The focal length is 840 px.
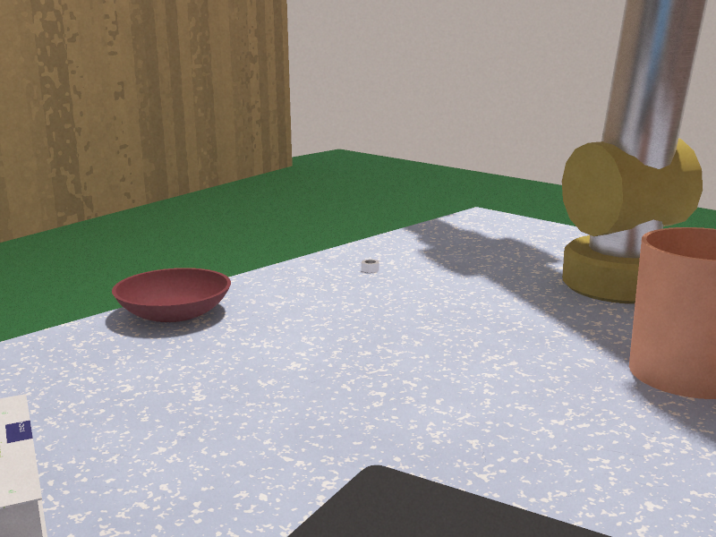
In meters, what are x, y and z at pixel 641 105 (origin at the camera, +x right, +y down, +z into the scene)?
(0.225, -0.129, 0.662)

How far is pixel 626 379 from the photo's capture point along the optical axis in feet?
1.846

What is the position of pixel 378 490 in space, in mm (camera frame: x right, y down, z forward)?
(10, 110, 416)

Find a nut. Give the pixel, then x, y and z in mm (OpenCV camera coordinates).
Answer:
(370, 266), at (11, -2, 784)

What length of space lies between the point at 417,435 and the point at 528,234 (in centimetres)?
46.7

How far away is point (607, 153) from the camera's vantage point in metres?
0.677

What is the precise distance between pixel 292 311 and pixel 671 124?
34.2cm

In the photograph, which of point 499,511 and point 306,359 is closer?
point 499,511

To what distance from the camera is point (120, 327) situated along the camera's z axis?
0.660 m

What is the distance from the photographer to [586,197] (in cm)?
70.8

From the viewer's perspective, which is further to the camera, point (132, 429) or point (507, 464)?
point (132, 429)

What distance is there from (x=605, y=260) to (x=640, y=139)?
0.103 meters

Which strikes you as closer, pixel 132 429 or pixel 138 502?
pixel 138 502

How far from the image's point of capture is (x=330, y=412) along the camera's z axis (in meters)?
0.521

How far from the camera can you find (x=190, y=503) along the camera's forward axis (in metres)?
0.427

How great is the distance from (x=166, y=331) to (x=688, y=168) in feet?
1.464

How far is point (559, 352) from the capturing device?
1.990 feet

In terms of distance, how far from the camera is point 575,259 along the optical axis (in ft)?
2.355

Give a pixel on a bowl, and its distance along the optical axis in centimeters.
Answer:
(172, 293), 71.6 centimeters
